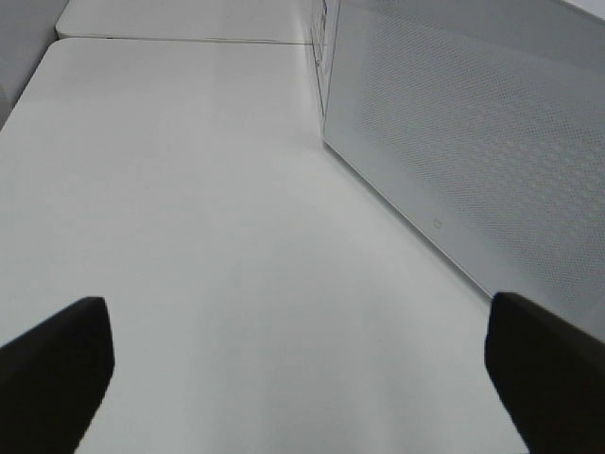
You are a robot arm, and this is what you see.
need distance the spot at <374, 302> to the spot at <318, 80>
A) 20.9 cm
B) 31.4 cm
B) 31.4 cm
Find the depth of the spot at <327, 123>.
A) 49.9 cm
B) 33.6 cm
A) 49.9 cm
Which would the camera see as farther away: the spot at <332, 435> or the spot at <318, 80>?
A) the spot at <318, 80>
B) the spot at <332, 435>
A) the spot at <318, 80>
how far between the spot at <327, 123> and the spot at <332, 435>
A) 30.4 cm
B) 15.1 cm
A) 30.4 cm
Depth to the spot at <198, 269>, please.
A) 40.3 cm
B) 63.5 cm
A) 40.3 cm
